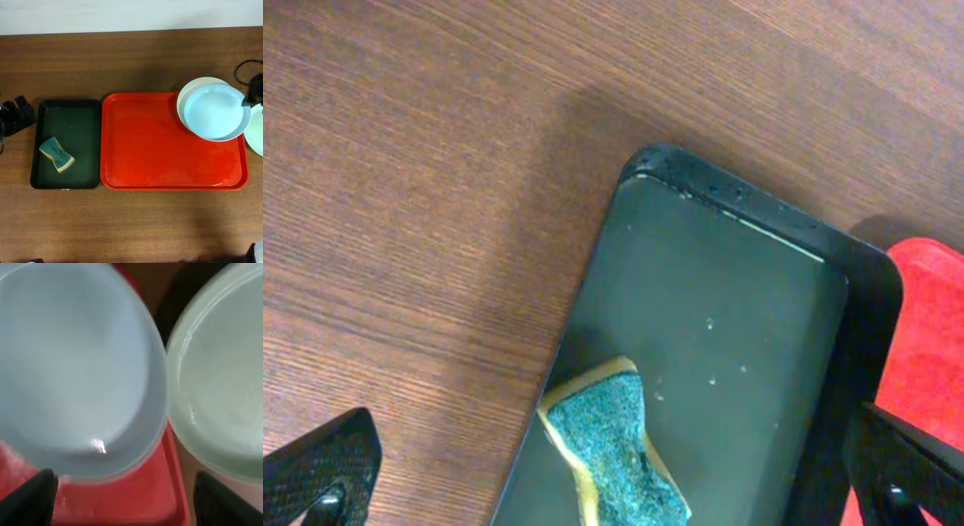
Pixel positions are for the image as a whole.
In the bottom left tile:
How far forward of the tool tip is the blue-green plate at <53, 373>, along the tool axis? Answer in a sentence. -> Only counting the approach direction, the blue-green plate at <53, 373> is forward of the fingertip plane by 136 mm.
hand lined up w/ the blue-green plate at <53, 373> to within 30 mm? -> No
